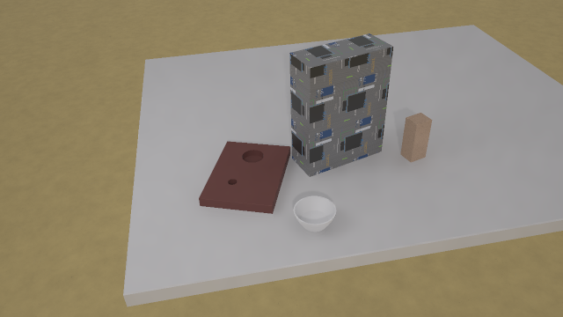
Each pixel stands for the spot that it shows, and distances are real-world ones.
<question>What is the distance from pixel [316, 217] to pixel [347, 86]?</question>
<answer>9.1 inches.</answer>
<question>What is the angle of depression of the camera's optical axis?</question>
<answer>36°.</answer>
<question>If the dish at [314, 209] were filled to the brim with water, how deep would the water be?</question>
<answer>0.9 inches.</answer>
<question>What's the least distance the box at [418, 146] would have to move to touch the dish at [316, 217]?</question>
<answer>8.5 inches.</answer>
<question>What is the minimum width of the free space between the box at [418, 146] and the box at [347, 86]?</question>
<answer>1.5 inches.</answer>
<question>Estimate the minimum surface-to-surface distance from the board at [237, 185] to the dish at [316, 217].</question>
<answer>1.6 inches.</answer>
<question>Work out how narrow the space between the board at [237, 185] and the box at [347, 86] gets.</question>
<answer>0.2 inches.</answer>
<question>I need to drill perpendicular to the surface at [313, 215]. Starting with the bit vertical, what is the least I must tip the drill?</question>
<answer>1°.</answer>
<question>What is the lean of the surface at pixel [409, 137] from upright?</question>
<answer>0°.</answer>
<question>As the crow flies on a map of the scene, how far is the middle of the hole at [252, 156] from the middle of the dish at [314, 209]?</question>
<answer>8.0 inches.</answer>
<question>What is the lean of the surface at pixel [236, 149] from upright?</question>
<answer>90°.</answer>
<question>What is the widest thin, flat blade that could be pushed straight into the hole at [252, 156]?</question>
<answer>1.7 inches.</answer>
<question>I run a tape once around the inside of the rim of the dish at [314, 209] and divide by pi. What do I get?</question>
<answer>2.6 inches.</answer>
